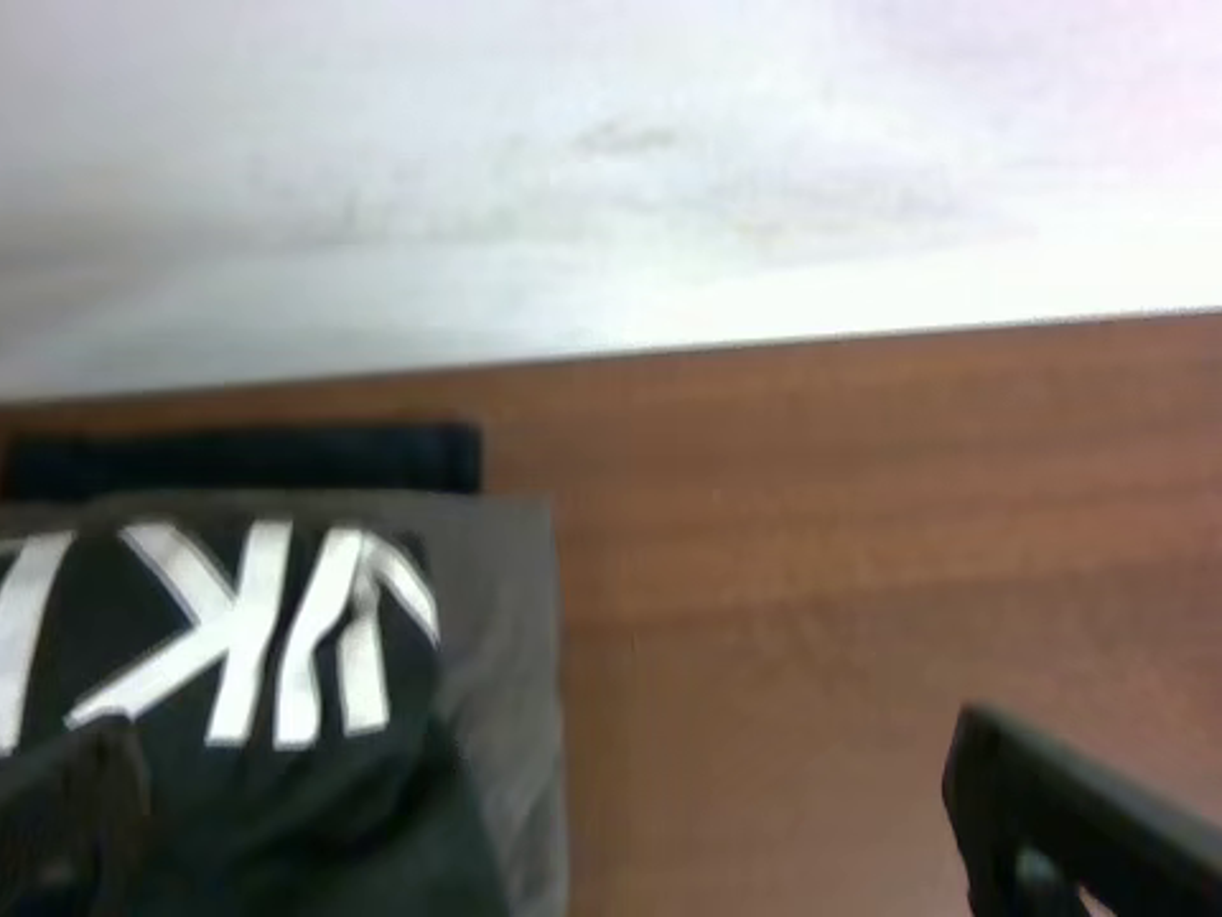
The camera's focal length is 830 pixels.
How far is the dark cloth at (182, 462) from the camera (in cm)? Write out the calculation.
Real span ≈ 24.9 cm
Edges: (3, 466), (479, 457)
Span in pixels = sqrt((479 - 3)^2 + (466 - 457)^2) = 476 px
Depth = focal length * real span / span in pixels = 830 * 24.9 / 476 = 43.4 cm
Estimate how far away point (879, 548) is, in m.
0.44
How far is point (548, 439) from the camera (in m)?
0.46
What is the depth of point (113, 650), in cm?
27.4
